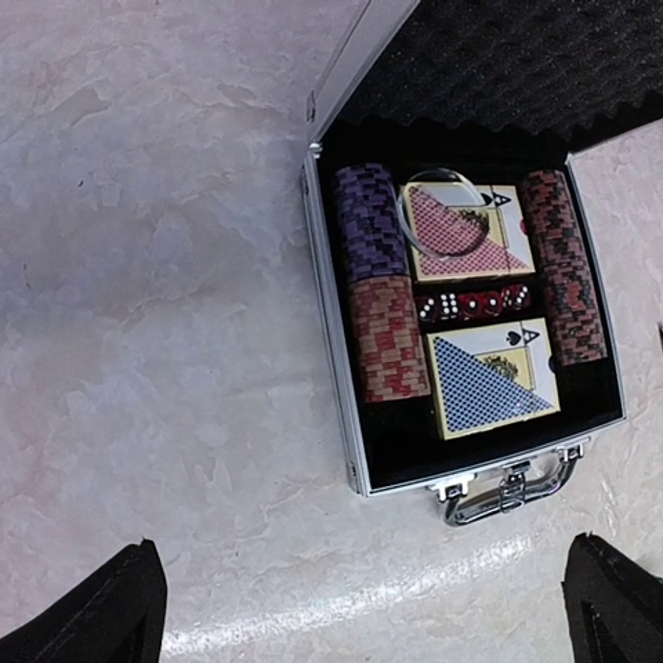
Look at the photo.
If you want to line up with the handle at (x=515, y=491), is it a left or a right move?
My answer: right.
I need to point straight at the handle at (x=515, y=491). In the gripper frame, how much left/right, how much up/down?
It's 10 cm right and 14 cm down.
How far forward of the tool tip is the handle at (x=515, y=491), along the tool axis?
Around 16 cm forward.
